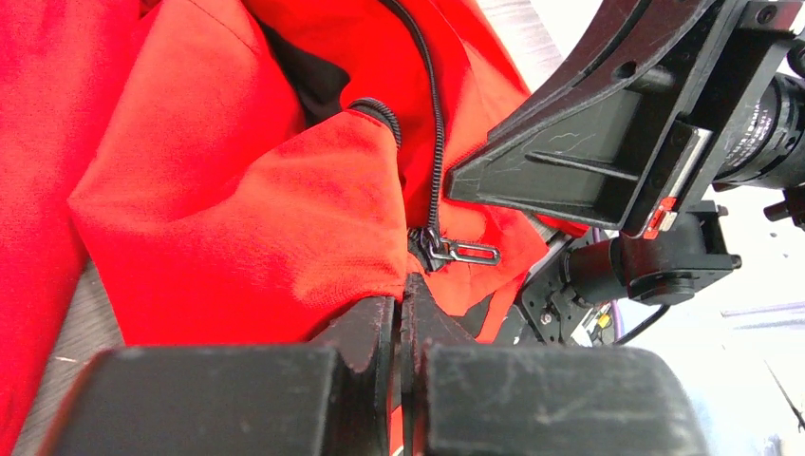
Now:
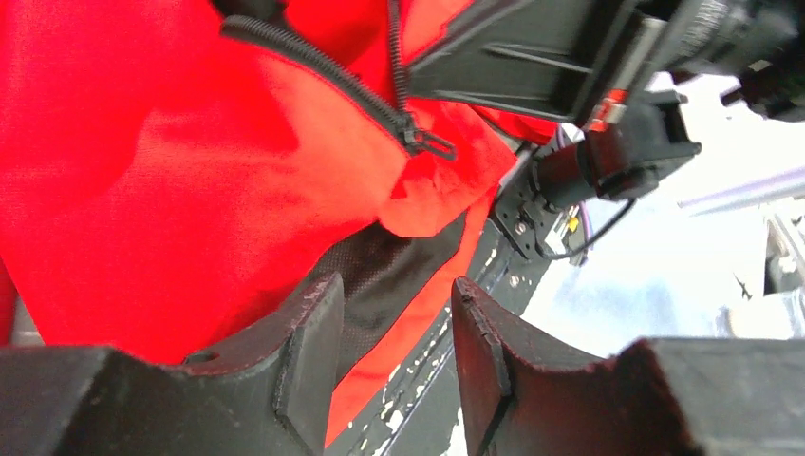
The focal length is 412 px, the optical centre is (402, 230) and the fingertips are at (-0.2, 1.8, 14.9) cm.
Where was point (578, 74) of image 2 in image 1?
[625, 181]
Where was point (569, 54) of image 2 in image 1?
[613, 162]
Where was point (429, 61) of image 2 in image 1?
[472, 165]
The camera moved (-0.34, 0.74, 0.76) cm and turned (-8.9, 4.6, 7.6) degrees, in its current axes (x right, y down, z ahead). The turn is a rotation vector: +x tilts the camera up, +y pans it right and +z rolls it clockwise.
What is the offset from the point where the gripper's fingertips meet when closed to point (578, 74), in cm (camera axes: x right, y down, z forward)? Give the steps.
Same point in image 1: (625, 181)
Lens distortion: too large to triangulate
Estimated depth: about 17.8 cm
Right of the camera = (x - centre x) * depth / focal length = (578 - 402) * 17.8 / 412 = 7.6 cm
Down from the camera = (y - centre y) * depth / focal length = (74 - 230) * 17.8 / 412 = -6.7 cm
Offset = (right, down, depth) - fingertips = (7.6, -6.7, 17.8) - (-0.2, 1.8, 14.9) = (7.8, -8.5, 2.9) cm
Between the fingers? no
